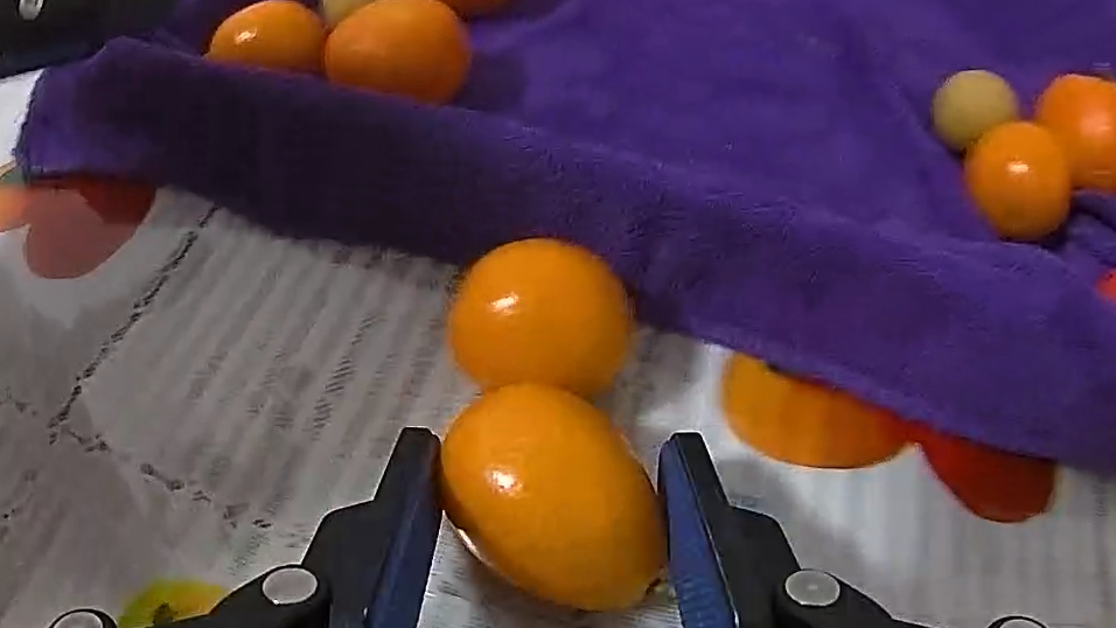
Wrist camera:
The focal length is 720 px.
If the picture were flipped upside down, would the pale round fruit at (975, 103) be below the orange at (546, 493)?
yes

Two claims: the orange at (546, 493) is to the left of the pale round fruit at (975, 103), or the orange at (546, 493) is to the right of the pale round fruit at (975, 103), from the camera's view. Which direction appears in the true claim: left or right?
left

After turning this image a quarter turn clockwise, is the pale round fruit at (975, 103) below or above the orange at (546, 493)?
below

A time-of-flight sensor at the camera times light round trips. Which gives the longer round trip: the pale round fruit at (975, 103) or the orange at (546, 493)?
the pale round fruit

